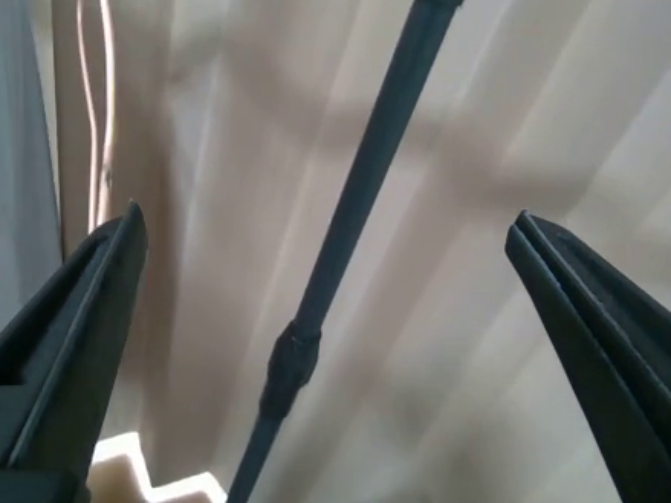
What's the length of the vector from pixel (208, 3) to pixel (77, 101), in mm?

199 millimetres

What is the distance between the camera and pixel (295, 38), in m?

0.486 metres

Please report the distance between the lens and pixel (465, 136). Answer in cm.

51.0 centimetres

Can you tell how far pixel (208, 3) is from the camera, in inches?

19.1 inches

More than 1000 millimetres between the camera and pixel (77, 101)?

nope

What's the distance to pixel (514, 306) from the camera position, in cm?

62.2 centimetres

